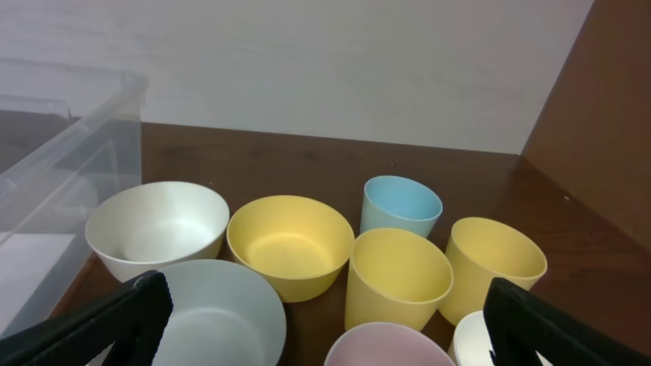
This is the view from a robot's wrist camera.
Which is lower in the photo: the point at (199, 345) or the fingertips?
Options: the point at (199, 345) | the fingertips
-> the point at (199, 345)
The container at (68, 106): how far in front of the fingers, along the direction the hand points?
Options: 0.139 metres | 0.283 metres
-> 0.283 metres
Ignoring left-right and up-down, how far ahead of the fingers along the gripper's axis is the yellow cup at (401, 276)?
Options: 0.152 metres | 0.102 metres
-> 0.152 metres
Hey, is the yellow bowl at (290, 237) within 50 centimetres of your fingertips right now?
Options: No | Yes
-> Yes
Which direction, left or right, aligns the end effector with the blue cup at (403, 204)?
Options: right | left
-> right
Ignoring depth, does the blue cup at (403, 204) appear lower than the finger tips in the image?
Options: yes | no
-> no
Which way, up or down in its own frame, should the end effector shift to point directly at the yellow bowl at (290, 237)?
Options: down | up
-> down
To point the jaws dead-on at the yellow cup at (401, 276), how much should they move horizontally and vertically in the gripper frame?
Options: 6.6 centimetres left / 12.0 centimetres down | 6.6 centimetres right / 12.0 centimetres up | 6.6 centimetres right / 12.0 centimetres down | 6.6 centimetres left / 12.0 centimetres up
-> 6.6 centimetres right / 12.0 centimetres down
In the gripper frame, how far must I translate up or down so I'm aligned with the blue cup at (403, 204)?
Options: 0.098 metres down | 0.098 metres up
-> 0.098 metres down
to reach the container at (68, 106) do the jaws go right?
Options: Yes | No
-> No
